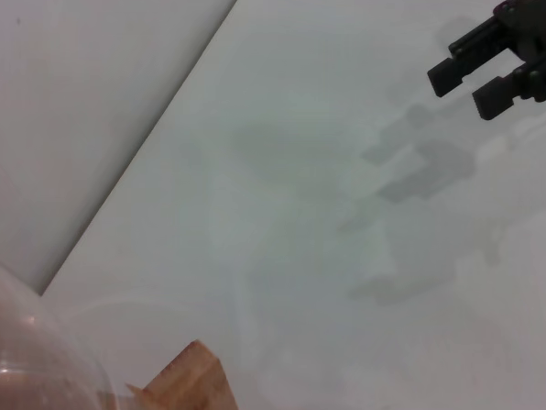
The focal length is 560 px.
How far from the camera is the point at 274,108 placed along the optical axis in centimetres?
49.8

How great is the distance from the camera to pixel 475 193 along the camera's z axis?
42.9 centimetres

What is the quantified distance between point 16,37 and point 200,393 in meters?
0.246

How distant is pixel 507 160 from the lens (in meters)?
0.444

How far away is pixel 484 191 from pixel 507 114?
0.277ft

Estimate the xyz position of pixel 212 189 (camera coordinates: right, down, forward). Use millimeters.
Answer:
(-50, -13, 453)

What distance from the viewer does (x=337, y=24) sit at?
553mm

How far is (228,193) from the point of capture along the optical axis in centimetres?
44.9

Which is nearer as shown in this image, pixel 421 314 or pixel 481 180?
pixel 421 314

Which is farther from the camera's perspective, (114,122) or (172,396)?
(114,122)

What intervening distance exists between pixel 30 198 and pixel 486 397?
326 millimetres

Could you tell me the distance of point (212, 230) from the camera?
0.430 m

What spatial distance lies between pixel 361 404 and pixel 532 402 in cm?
10.3

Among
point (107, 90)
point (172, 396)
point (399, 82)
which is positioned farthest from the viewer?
point (399, 82)

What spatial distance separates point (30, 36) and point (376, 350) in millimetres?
298

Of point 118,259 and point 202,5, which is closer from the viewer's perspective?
point 118,259

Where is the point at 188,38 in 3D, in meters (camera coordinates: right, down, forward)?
(-0.079, -0.155, 0.524)

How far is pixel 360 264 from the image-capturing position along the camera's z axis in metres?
0.403

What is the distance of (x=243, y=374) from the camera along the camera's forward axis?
1.198 ft

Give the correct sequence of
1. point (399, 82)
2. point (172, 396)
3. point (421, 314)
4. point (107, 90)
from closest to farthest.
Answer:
point (172, 396), point (421, 314), point (107, 90), point (399, 82)

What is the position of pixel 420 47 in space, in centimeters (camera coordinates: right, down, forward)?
(13.7, -14.7, 52.4)

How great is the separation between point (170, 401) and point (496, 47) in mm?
243

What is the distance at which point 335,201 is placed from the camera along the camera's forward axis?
0.436 metres
